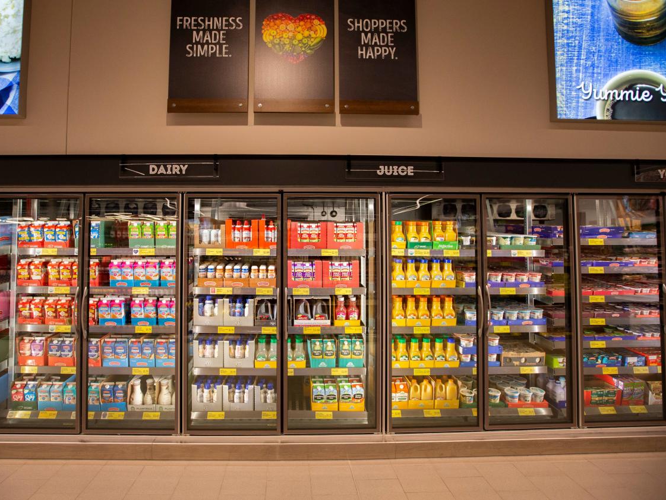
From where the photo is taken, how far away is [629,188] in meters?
3.21

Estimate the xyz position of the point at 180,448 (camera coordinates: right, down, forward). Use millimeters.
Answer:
(-1185, 1538, 2916)

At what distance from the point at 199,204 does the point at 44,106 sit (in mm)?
1498

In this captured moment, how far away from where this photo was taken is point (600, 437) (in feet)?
10.2

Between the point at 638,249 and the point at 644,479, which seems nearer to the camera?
the point at 644,479

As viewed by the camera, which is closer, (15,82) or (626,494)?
(626,494)

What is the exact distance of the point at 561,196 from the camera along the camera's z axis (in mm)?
3219

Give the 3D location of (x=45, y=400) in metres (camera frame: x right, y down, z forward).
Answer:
(-2.42, 1.26, 3.14)

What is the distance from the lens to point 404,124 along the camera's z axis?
323cm

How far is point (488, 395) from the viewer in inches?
124

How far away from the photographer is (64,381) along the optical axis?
3211mm

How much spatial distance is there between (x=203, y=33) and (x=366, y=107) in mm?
1514

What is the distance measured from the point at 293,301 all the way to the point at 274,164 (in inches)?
45.2

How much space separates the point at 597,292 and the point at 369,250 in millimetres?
1977

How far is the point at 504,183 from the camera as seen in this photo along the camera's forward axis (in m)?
3.10

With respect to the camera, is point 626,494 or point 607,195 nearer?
point 626,494

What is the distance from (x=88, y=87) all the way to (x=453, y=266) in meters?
3.45

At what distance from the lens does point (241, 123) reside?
3.17m

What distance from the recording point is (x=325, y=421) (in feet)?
10.5

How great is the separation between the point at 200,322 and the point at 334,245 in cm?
128

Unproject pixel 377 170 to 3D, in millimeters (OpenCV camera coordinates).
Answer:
(354, -632, 3043)
